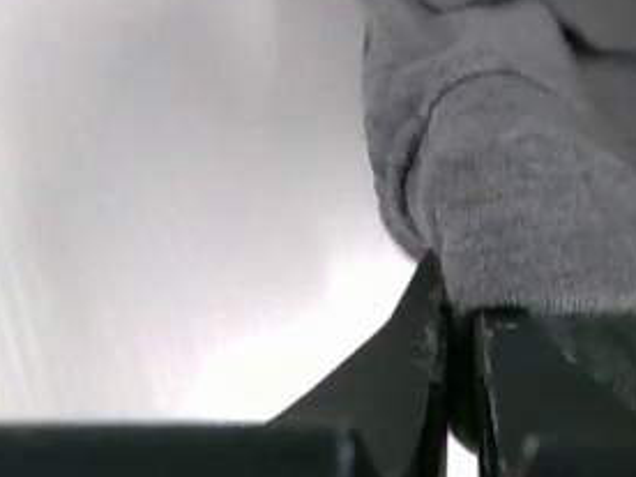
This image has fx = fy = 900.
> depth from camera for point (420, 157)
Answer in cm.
Close to 15.0 cm.
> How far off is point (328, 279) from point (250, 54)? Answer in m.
0.078 m
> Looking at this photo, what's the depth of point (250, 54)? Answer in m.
Roughly 0.296 m from the viewpoint.
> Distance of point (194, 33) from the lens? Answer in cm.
About 29.3 cm from the camera.
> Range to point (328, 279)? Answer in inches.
Point (328, 279) sits about 11.9 in away.
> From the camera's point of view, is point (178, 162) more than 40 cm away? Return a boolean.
false
